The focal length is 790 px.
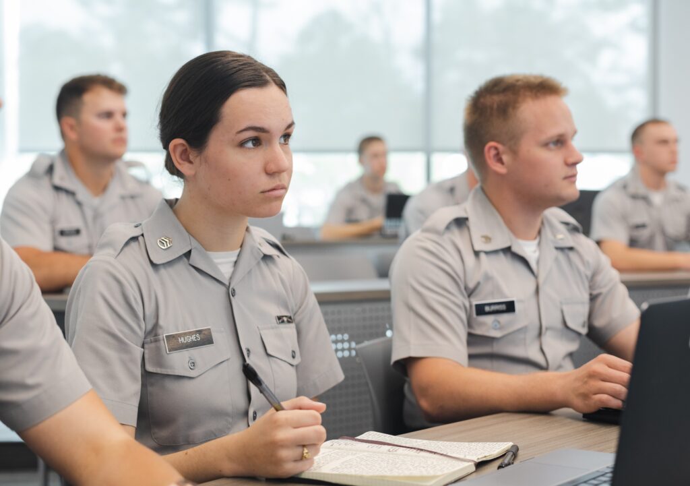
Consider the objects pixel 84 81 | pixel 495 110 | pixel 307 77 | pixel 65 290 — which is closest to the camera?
pixel 495 110

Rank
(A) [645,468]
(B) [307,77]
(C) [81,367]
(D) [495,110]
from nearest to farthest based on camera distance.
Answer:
(A) [645,468], (C) [81,367], (D) [495,110], (B) [307,77]

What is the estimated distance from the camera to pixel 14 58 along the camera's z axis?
6.98 metres

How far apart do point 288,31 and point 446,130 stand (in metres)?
1.86

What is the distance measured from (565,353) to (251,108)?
100 centimetres

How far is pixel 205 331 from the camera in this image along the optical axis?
4.76 feet

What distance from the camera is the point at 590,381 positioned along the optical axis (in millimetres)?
1449

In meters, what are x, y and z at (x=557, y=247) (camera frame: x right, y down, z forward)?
(0.54, 0.01, 2.01)

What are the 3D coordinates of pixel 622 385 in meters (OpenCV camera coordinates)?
(0.49, 0.25, 1.41)

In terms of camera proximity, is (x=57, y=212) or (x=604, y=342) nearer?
(x=604, y=342)

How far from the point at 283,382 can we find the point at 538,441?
1.63 ft

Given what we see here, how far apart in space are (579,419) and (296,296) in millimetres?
602

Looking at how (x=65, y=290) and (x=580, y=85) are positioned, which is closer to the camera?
(x=65, y=290)

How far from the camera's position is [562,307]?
195 cm

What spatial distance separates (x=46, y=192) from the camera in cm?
326

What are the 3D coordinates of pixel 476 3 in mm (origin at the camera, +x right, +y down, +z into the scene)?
(1338, -2449, 8047)

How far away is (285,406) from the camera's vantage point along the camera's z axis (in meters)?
1.13

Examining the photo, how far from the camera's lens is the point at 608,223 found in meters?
4.44

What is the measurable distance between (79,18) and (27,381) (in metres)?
6.69

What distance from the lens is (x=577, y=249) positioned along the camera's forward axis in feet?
6.68

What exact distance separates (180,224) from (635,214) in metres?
3.65

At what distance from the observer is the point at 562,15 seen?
27.0ft

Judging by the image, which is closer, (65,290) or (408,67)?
(65,290)
